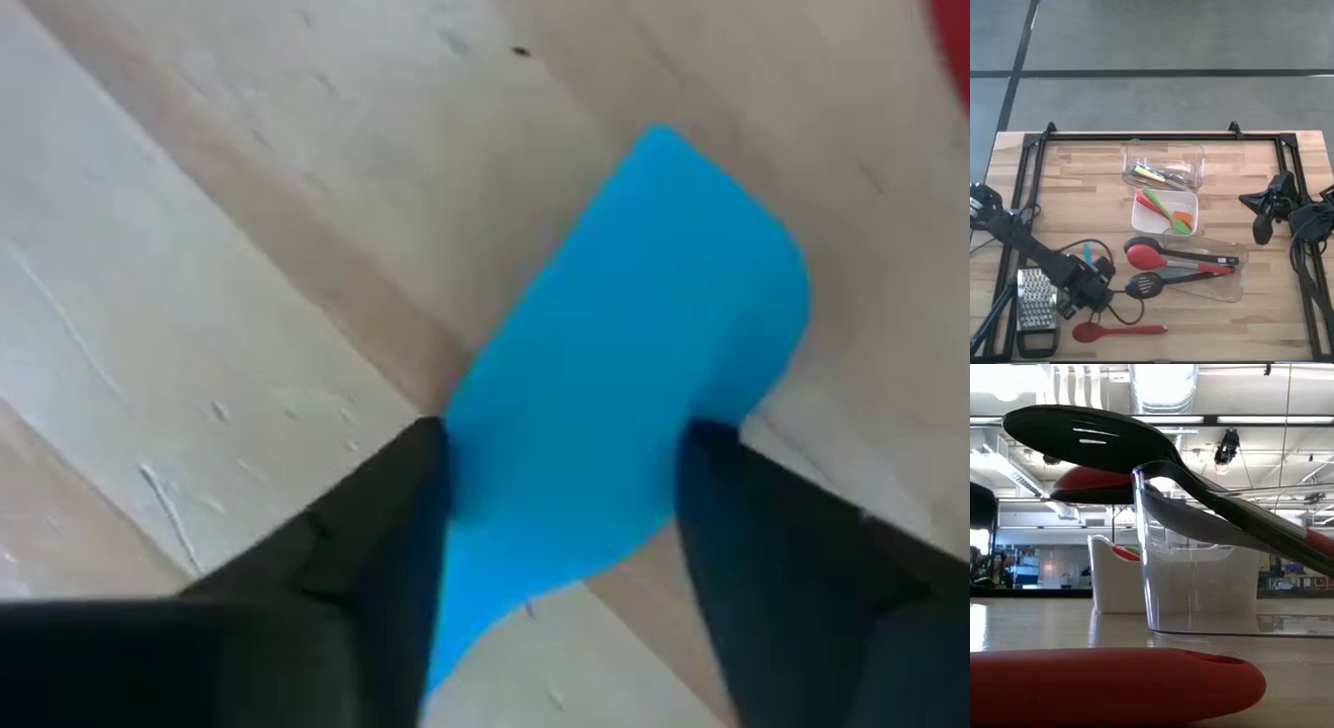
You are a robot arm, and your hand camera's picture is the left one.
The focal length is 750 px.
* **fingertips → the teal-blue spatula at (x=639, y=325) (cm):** 2.2
